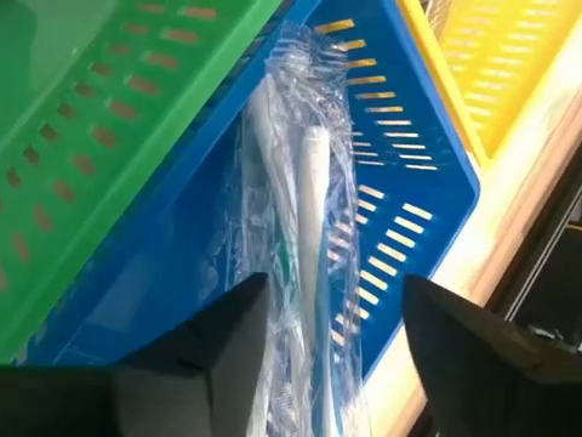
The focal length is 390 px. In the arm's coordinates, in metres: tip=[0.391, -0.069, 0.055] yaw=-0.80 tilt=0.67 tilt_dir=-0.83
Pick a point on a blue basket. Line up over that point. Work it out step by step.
Blue basket: at (100, 340)
Where the gripper would land: (344, 288)
Error right in the picture ≈ -0.055 m
Error up in the picture ≈ -0.031 m
Picture right, in the arm's axes = (cos(yaw), sin(yaw)) = (cos(-0.80), sin(-0.80)) = (0.697, -0.717)
Picture up, in the arm's axes = (-sin(yaw), cos(yaw)) = (0.717, 0.697)
Move = error right × picture right + error up × picture up = -0.055 × (0.697, -0.717) + (-0.031) × (0.717, 0.697) = (-0.061, 0.018) m
New position = tip + move = (0.391, -0.069) + (-0.061, 0.018) = (0.330, -0.051) m
Distance to move = √((-0.061)² + 0.018²) = 0.064 m
Already lined up (within 0.02 m)? 0.064 ≥ 0.02, so no
